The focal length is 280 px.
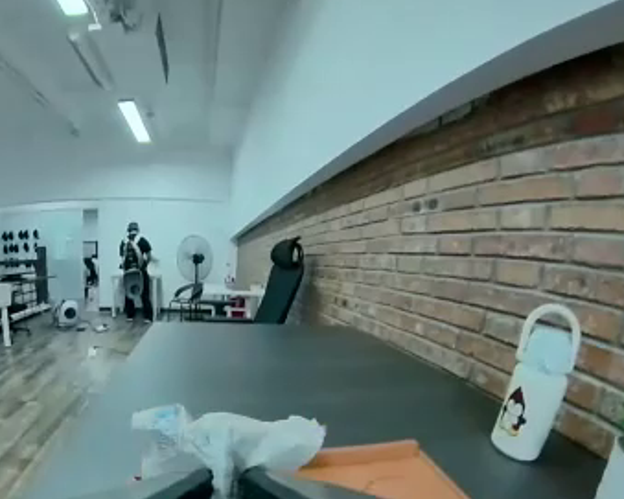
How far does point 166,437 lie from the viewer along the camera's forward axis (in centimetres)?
8.9

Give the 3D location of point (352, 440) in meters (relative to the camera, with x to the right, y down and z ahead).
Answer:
(0.072, 0.260, 0.341)

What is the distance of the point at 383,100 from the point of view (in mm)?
898

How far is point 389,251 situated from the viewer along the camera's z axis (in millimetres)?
1056

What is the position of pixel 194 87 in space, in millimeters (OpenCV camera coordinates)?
(-1319, -2114, 3274)

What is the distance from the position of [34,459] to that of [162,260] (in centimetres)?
379.9

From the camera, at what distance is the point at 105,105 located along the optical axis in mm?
3385

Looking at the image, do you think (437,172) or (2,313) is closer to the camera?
(437,172)

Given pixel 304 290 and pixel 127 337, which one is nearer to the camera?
pixel 304 290

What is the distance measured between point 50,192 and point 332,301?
204.42 inches

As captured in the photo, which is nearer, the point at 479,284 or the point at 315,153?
the point at 479,284

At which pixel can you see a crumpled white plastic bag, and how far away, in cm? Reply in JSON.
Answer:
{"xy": [227, 448], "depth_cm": 8.6}

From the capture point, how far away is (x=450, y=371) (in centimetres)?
70.5

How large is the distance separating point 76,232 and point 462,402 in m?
5.43

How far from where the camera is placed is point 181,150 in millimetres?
4491

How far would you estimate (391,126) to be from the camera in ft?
2.97

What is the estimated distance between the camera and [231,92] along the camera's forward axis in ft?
11.01

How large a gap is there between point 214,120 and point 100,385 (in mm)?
3819
